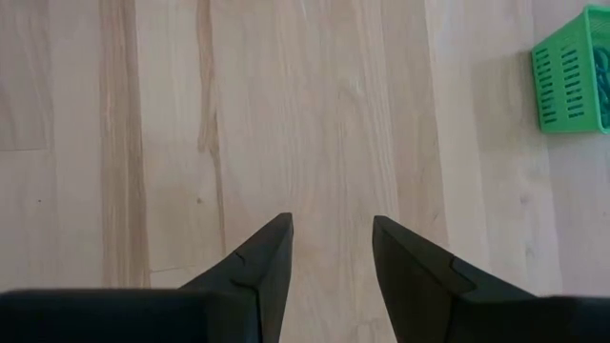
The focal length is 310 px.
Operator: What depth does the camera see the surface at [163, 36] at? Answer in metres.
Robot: 0.205 m.
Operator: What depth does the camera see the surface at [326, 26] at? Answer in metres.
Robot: 0.246 m.
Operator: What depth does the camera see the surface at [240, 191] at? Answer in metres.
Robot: 0.214 m.
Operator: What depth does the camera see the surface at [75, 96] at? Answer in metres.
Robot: 0.187 m.
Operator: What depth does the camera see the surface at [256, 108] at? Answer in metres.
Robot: 0.223 m.
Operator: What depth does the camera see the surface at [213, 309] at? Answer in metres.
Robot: 0.035 m.
